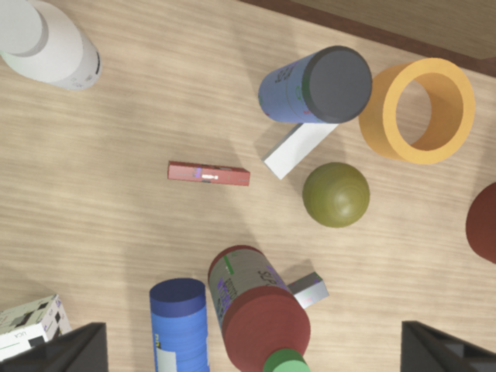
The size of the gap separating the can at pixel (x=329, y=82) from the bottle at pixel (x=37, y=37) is 15 cm.
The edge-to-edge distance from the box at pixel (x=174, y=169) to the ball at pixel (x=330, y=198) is 6 cm.
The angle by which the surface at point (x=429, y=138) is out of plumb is 0°.
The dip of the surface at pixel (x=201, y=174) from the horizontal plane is 0°.
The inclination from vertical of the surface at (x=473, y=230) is 3°.
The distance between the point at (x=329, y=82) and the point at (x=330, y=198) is 13 cm.
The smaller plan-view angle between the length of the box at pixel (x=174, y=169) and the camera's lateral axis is 7°.
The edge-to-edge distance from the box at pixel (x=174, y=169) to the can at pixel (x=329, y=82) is 6 cm.
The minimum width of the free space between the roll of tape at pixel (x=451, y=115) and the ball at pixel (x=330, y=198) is 4 cm.
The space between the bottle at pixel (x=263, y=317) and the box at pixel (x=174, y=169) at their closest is 7 cm.
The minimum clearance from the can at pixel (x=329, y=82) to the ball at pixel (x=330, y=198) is 5 cm.
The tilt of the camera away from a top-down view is 16°.
